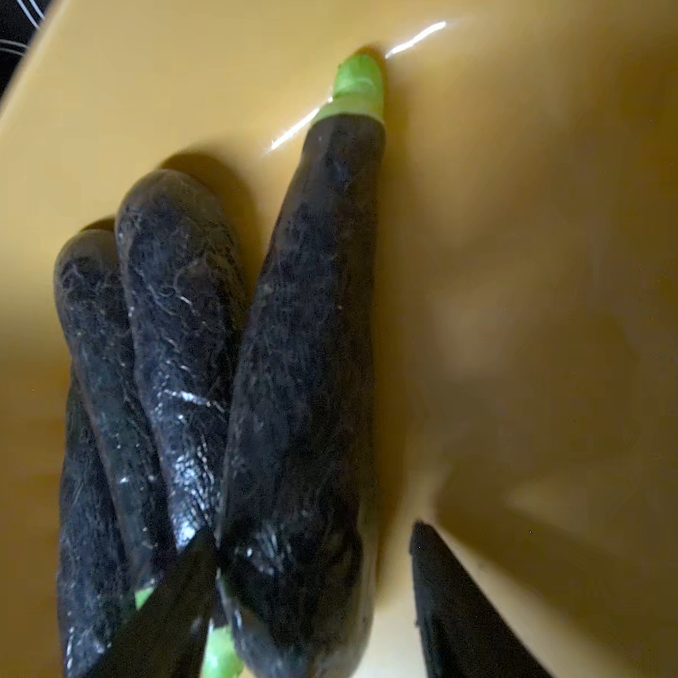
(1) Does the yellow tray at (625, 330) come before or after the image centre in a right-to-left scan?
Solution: before
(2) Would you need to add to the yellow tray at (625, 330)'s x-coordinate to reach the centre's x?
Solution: no
